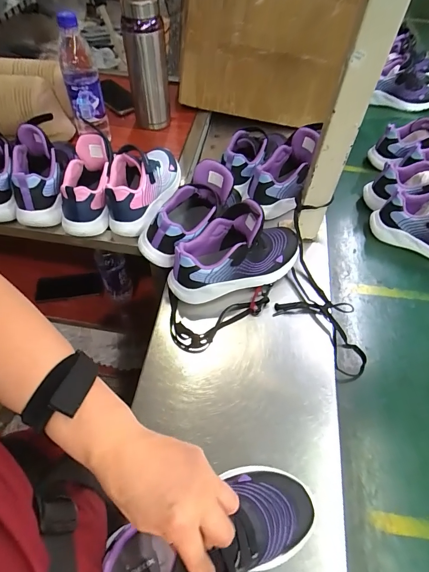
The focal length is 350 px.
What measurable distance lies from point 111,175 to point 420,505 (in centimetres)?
63.3

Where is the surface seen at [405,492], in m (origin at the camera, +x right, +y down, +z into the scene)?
(0.242, 0.260, 0.437)

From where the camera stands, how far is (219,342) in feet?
1.67

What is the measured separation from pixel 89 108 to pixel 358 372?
2.223 feet

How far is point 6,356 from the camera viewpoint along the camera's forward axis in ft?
0.83

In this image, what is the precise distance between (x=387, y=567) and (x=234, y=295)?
38.5cm

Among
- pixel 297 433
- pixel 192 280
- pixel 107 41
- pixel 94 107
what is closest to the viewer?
pixel 297 433

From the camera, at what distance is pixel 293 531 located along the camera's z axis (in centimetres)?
33.5

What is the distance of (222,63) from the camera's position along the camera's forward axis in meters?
0.74

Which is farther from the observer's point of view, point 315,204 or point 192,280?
point 315,204

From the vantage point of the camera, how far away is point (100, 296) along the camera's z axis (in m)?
0.89

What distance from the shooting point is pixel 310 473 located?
0.42m

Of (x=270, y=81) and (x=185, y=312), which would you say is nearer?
(x=185, y=312)

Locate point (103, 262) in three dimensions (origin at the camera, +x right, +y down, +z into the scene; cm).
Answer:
(-26.1, -5.5, 81.1)

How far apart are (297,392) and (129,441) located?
10.63 inches

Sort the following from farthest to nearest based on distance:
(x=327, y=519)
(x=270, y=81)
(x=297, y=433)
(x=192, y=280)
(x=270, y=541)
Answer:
(x=270, y=81), (x=192, y=280), (x=297, y=433), (x=327, y=519), (x=270, y=541)

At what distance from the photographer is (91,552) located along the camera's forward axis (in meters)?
0.28

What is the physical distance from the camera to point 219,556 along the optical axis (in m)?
0.30

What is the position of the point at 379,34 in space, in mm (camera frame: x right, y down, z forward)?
(173, -265, 364)

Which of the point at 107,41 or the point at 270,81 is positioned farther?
the point at 107,41

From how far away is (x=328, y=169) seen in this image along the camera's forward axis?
0.51 metres

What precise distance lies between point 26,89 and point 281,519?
0.79 meters

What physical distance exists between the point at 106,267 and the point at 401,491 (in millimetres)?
681
